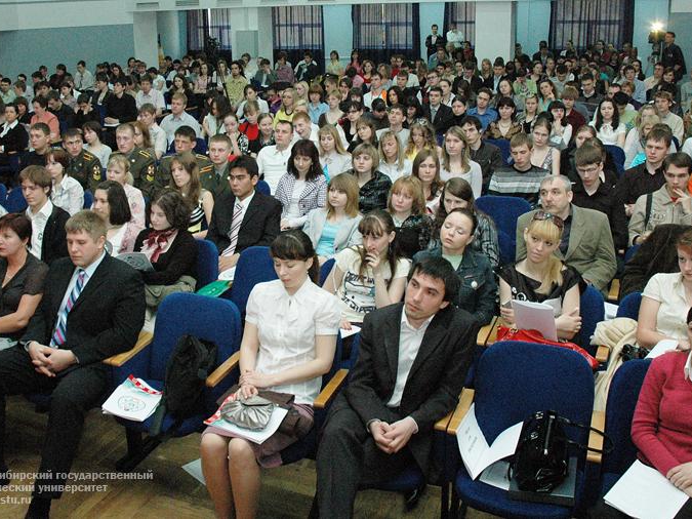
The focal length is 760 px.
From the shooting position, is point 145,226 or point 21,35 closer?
point 145,226

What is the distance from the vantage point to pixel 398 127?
314 inches

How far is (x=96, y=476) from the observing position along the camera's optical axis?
145 inches

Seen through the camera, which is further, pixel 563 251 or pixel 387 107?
pixel 387 107

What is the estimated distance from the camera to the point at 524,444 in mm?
2822

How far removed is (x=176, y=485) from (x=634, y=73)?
33.0ft

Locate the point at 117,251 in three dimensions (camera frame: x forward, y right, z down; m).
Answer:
(4.86, -1.45, -0.05)

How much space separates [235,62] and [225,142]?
808 cm

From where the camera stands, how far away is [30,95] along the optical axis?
559 inches

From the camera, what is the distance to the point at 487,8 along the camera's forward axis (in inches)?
558

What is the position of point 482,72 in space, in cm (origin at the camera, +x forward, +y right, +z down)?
(1324, 236, -324)

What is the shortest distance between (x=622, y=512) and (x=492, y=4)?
42.0 feet

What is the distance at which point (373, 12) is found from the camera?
21453 mm

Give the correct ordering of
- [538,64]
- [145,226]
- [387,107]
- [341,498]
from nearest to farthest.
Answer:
[341,498], [145,226], [387,107], [538,64]

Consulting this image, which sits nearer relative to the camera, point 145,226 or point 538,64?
point 145,226

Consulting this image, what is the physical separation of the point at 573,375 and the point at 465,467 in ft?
1.84

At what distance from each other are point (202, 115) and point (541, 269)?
26.5ft

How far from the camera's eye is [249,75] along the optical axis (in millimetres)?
16095

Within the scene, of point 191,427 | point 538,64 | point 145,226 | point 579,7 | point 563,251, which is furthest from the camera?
point 579,7

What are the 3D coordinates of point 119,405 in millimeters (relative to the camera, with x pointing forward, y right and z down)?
(3389, -1005, 648)

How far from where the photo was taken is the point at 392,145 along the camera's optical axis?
6.36 m

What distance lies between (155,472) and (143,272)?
3.64ft

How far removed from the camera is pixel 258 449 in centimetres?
310
